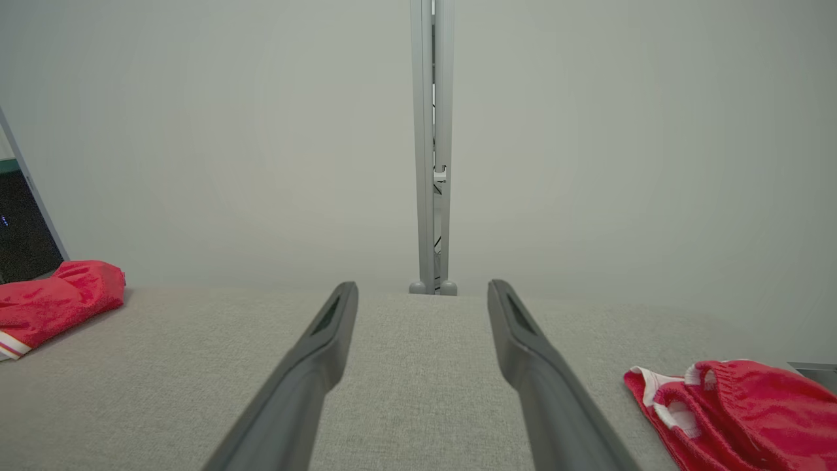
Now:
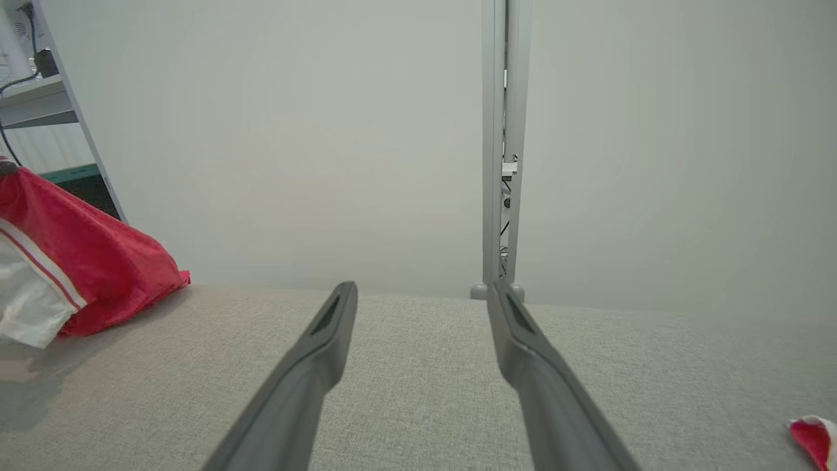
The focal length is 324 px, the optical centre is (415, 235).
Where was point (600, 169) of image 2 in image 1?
[515, 179]
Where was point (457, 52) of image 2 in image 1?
[393, 71]
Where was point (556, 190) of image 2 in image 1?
[479, 196]
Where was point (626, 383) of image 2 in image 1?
hidden
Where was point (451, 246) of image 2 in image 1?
[389, 247]
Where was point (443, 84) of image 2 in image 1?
[381, 99]
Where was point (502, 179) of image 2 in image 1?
[434, 187]
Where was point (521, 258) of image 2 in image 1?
[452, 257]
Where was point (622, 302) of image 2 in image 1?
[536, 294]
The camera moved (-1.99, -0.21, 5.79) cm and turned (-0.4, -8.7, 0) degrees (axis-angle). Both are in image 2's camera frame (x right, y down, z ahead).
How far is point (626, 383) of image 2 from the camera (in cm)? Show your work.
In image 1: hidden, so can't triangulate
Depth ≈ 25.7 cm
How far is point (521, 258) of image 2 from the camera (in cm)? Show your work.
In image 1: (452, 257)
Lens distortion: small
With the camera's turn undone = (452, 257) rotated by (0.4, 8.7, 0) degrees = (503, 255)
Disparity in x = 503 - 521 = -18 px
Pixels from centre = 503 - 415 = 88 px
Depth = (focal length * move right - pixels from centre * move ahead) / disparity = (324 * (-1.99) - 88 * 5.79) / (-18) = (-644.76 - 509.52) / (-18) = -1154.28 / (-18) = 64.1 cm
